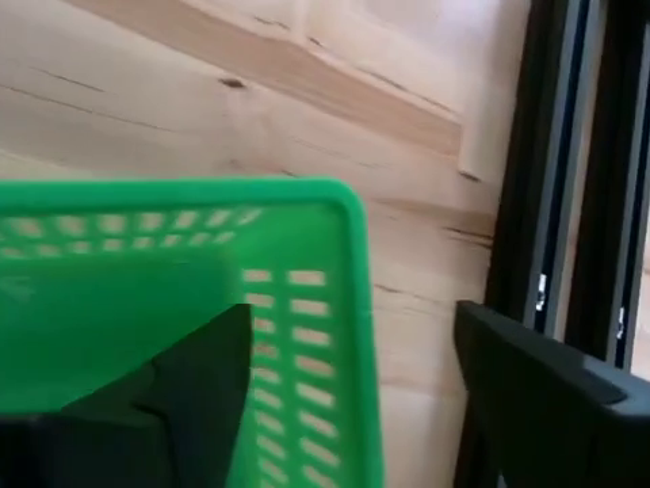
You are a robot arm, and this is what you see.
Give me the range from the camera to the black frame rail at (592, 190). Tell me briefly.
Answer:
The distance between the lens and the black frame rail at (592, 190) is 22.5 centimetres.
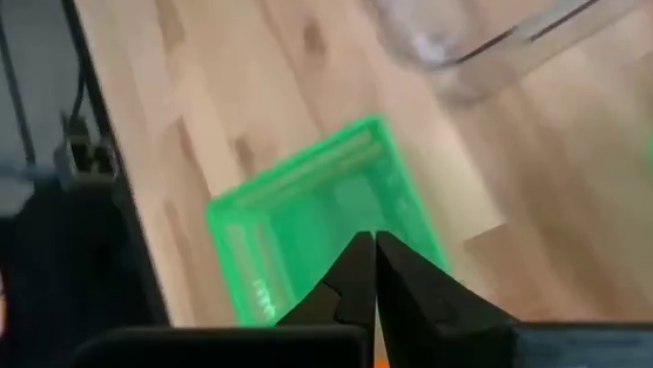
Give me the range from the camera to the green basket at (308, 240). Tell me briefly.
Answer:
The distance between the lens and the green basket at (308, 240) is 31.8 centimetres.
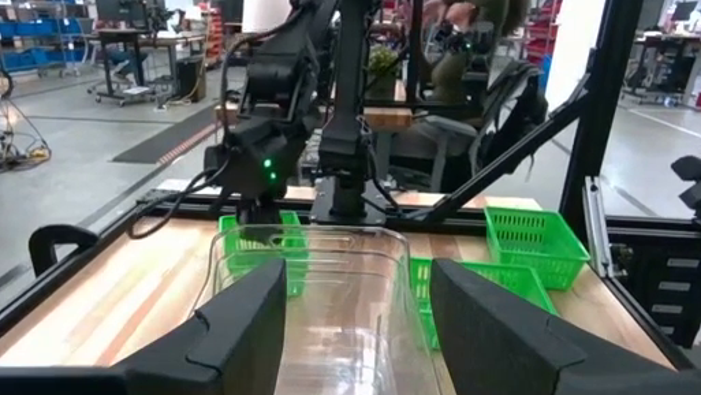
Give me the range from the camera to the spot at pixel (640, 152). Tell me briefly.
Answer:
The distance between the lens and the spot at pixel (640, 152) is 402.9 centimetres.
